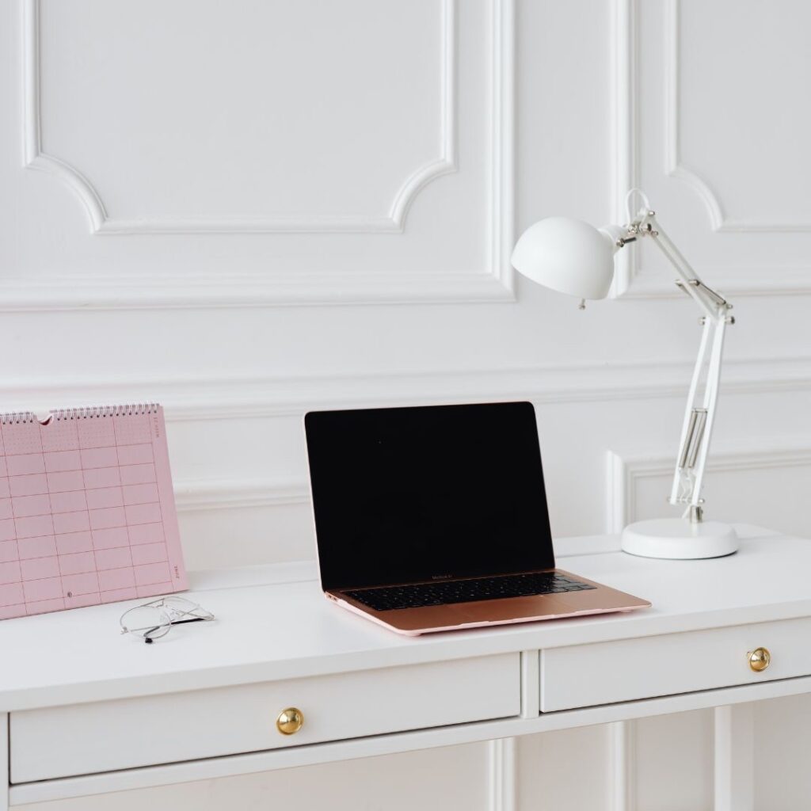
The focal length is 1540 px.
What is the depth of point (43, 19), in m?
1.946
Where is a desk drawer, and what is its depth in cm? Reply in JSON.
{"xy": [258, 714], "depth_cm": 159.1}
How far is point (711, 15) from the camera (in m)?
2.261
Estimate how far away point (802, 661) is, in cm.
179.9
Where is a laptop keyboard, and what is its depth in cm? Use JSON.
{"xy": [466, 592], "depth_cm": 179.4}
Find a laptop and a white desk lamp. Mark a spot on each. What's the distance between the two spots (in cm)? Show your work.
Laptop: pixel (440, 519), depth ≈ 187.5 cm
White desk lamp: pixel (593, 276), depth ≈ 183.4 cm
Difference across the image ≈ 34.2 cm
Depth difference = 187.5 - 183.4 = 4.1 cm
Distance = √(difference across the image² + depth difference²) = √(34.2² + 4.1²) = 34.4 cm
